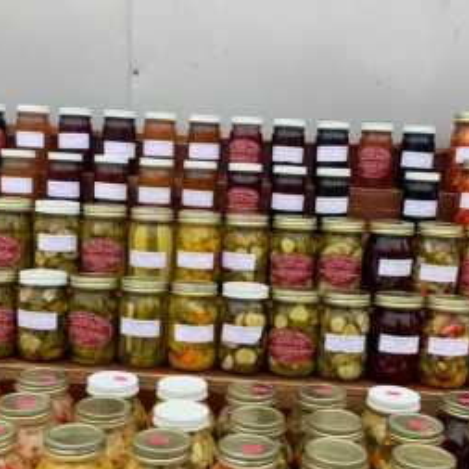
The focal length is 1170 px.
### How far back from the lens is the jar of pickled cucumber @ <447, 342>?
roughly 1.63 m

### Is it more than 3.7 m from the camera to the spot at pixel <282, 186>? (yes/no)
no

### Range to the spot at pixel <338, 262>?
roughly 1.71 m

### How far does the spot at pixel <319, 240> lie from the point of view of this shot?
roughly 1.75 m

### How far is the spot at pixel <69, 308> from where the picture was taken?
roughly 1.70 m

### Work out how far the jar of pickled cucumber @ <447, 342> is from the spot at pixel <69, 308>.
roughly 0.54 m

